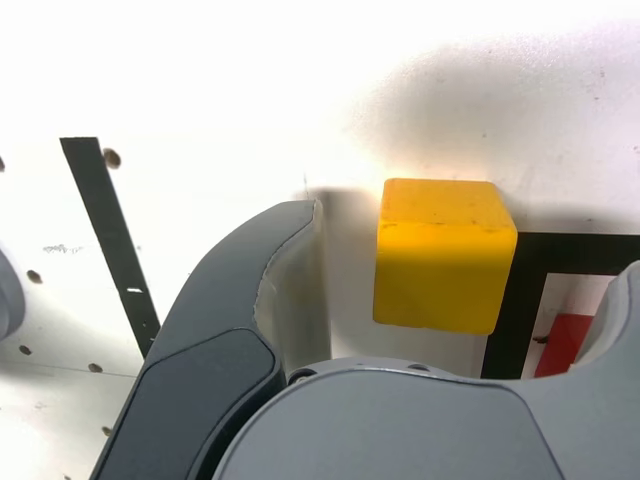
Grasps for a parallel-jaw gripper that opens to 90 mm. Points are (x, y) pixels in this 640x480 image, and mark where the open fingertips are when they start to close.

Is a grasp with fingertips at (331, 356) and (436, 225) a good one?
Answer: No

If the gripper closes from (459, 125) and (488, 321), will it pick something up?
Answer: Yes

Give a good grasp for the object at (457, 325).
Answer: [[351, 230], [518, 243]]

